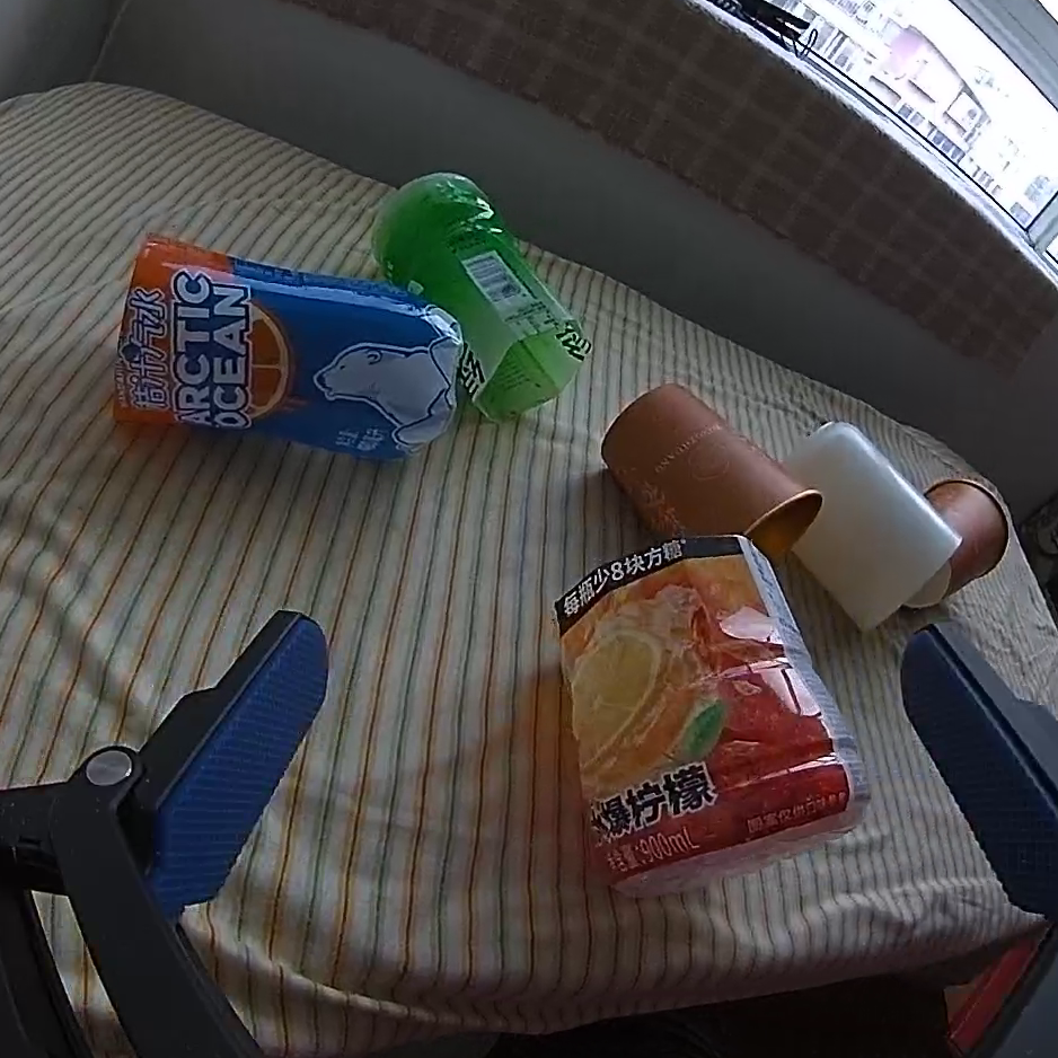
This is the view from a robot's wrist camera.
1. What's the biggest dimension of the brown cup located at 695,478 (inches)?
4.0
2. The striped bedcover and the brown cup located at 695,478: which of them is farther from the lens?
brown cup
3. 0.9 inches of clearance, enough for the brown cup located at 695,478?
nope
